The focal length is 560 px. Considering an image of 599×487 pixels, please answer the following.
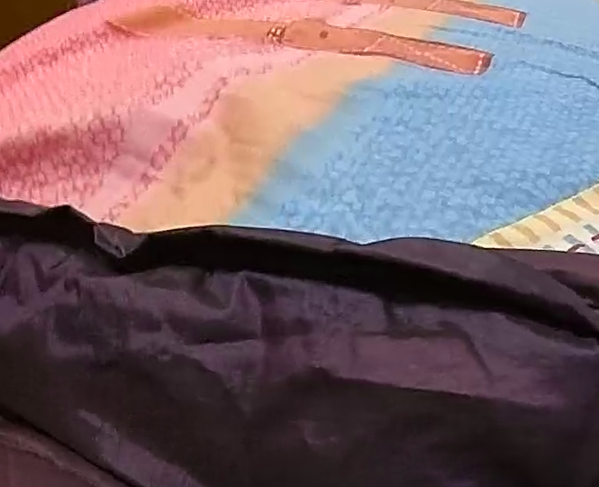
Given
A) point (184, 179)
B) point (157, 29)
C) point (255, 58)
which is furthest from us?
point (157, 29)

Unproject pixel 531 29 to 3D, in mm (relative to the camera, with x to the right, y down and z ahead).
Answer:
(155, -161, 356)

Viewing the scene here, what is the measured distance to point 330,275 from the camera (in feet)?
0.395

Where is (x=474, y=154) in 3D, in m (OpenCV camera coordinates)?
(0.069, -0.038, 0.218)

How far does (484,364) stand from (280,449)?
0.042 m

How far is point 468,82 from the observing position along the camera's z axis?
275 mm

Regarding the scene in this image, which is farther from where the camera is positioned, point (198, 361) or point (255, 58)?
point (255, 58)

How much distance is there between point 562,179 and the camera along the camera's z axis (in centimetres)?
20.2

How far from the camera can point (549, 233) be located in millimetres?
178

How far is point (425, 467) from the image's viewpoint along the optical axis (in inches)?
3.66

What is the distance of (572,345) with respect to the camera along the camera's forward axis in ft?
0.327

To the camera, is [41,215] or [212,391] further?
[41,215]

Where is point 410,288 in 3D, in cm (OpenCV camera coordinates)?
(2.3, 0.9, 11.5)

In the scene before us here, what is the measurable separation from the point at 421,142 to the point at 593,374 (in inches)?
5.81

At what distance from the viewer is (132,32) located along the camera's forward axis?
0.374 meters

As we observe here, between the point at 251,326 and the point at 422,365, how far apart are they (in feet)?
0.118

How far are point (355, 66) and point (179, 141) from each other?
0.369 ft

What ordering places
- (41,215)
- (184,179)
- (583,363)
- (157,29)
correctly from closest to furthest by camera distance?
1. (583,363)
2. (41,215)
3. (184,179)
4. (157,29)

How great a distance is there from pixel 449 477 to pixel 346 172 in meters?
0.138

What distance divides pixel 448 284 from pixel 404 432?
3.3 cm

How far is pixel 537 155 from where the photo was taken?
0.216m

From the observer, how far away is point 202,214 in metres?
0.199

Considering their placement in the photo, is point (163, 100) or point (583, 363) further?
point (163, 100)
